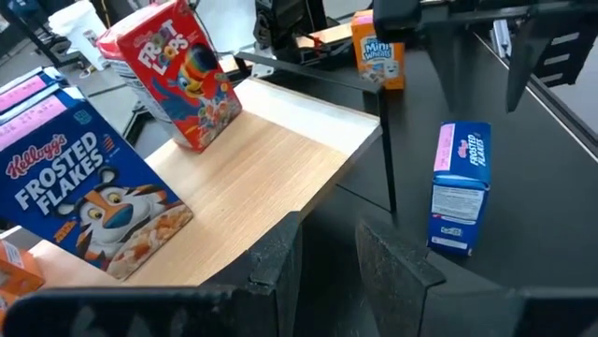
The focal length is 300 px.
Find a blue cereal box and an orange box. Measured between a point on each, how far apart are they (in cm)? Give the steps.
Blue cereal box: pixel (462, 163), depth ≈ 23.6 cm
Orange box: pixel (378, 55), depth ≈ 47.0 cm
Offset in the image plane ≈ 17.4 cm
Depth offset = 47.0 − 23.6 = 23.4 cm
Distance = √(offset in the image plane² + depth offset²) = √(17.4² + 23.4²) = 29.2 cm
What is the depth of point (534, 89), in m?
0.43
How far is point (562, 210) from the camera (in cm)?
31.3
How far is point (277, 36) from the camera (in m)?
0.56
